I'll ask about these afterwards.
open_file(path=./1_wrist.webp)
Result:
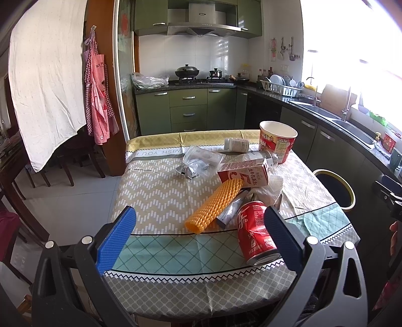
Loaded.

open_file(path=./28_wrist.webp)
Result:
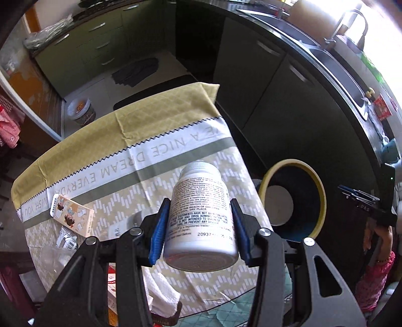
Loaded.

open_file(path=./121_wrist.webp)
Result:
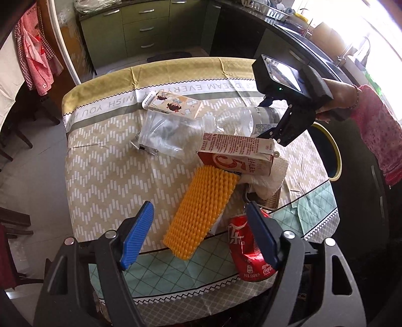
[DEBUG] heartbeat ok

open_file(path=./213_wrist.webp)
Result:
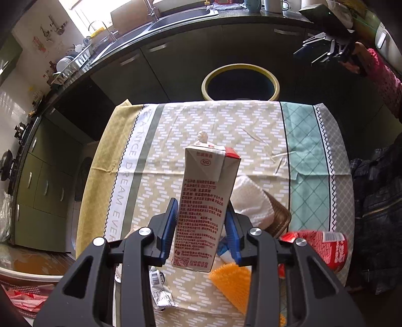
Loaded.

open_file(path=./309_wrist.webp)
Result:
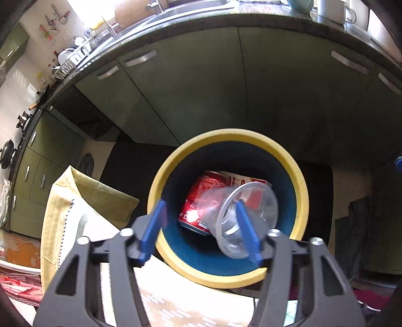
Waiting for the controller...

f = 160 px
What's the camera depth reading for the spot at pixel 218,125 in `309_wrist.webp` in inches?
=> 25.6 inches.
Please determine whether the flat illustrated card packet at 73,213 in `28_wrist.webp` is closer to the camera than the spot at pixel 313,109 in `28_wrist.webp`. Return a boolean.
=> True
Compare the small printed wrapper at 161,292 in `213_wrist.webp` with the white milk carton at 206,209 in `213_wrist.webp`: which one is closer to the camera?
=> The white milk carton.
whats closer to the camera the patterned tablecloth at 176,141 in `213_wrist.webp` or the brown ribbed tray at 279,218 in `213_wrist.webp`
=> The brown ribbed tray.
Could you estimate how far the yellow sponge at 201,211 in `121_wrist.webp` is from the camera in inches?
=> 7.9 inches.
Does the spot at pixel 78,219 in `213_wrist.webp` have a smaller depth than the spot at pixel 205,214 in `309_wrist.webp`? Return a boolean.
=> False
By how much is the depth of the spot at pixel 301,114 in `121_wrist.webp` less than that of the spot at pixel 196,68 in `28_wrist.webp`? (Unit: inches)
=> 34.4 inches.
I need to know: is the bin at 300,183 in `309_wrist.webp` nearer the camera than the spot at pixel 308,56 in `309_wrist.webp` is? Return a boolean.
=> True
